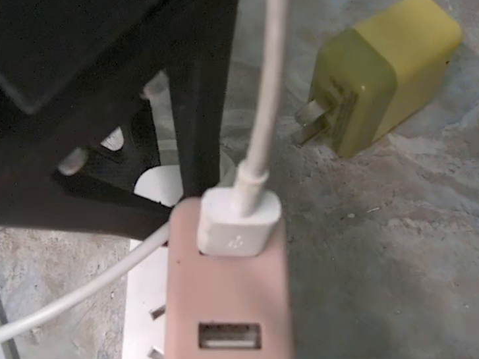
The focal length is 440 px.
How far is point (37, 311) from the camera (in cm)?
16.0
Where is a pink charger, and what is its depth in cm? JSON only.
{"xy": [228, 332], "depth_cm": 8.8}
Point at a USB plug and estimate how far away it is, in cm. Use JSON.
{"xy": [237, 229], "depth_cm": 8.6}
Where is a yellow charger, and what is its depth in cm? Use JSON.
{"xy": [385, 72], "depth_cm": 14.5}
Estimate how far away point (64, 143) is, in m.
0.08
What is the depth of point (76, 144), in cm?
8.3
